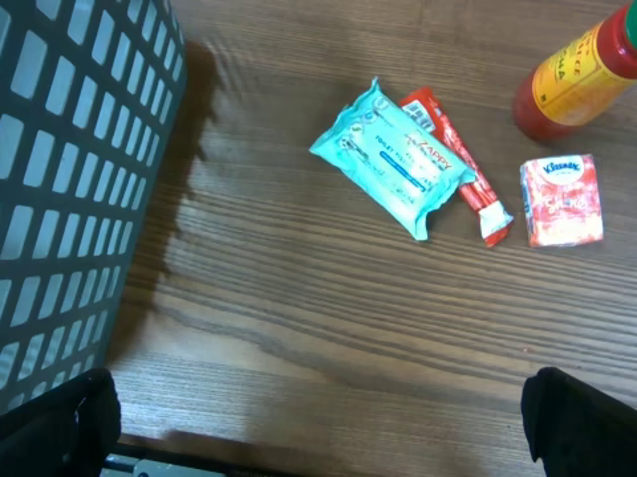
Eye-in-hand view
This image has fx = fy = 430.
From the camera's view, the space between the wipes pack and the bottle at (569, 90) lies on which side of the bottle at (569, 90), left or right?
left
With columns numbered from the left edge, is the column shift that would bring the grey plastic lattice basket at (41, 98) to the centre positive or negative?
positive
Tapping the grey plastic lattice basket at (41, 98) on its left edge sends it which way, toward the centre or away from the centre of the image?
toward the centre
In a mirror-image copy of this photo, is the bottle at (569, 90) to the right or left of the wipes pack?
left
